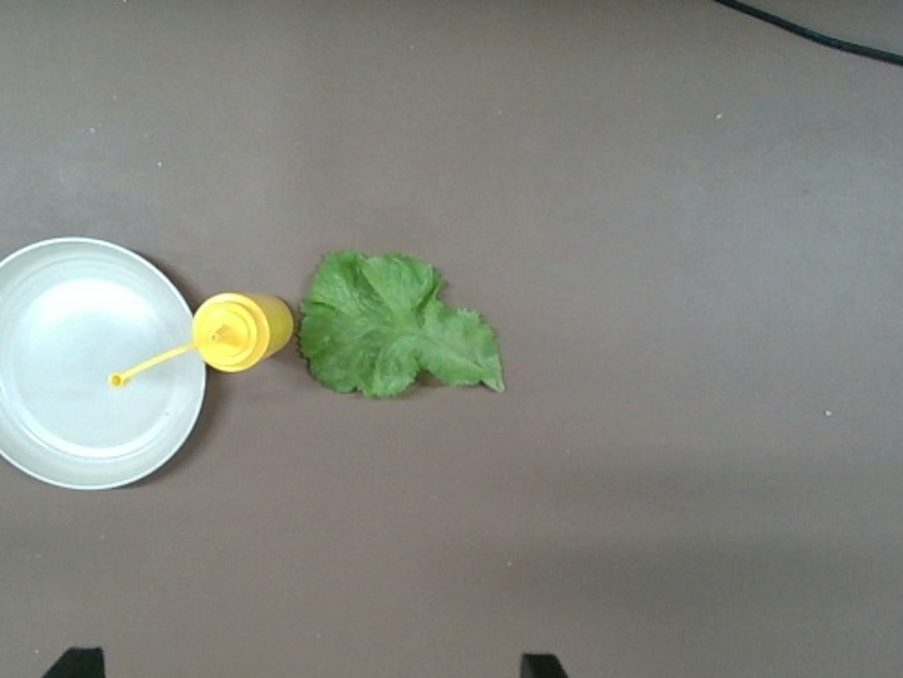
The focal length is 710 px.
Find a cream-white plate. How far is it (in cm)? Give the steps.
Location: (74, 308)
Edge pixels: (81, 239), (81, 488)
Size in the image = 488 − 239 = 249 px
True size ≈ 19.7 cm
Distance = focal length × true size / size in the image = 710 × 19.7 / 249 = 56.2 cm
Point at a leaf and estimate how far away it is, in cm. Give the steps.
Location: (374, 327)
Edge pixels: (301, 324), (488, 324)
Size in the image = 488 − 301 = 187 px
True size ≈ 14.7 cm
Distance = focal length × true size / size in the image = 710 × 14.7 / 187 = 55.8 cm
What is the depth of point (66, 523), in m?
0.599
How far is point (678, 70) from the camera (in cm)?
53.1
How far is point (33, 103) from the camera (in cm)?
54.9
